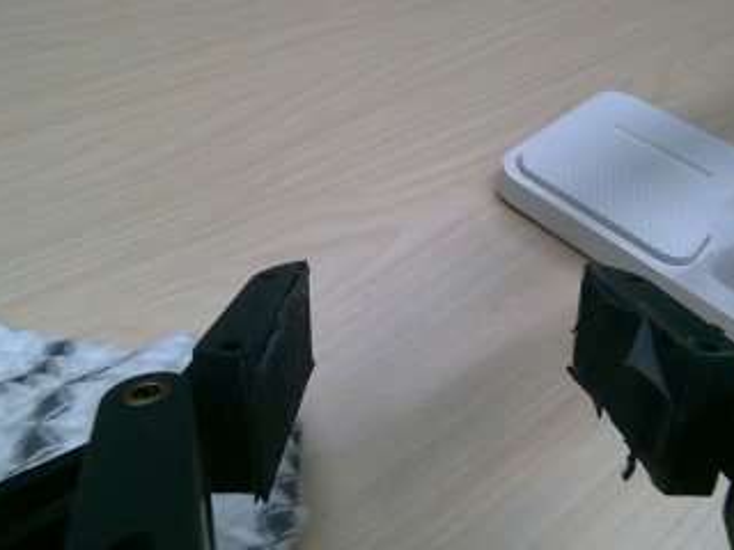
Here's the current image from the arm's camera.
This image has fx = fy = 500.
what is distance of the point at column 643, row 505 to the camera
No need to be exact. About 155 millimeters
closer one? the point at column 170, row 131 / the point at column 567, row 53 The point at column 170, row 131
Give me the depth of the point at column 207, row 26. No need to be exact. About 345 millimeters
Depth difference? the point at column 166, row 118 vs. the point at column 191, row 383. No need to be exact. About 209 millimeters
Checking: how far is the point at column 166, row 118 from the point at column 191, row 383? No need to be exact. About 247 millimeters
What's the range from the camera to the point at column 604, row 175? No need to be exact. About 223 millimeters
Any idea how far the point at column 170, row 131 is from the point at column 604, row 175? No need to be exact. About 222 millimeters
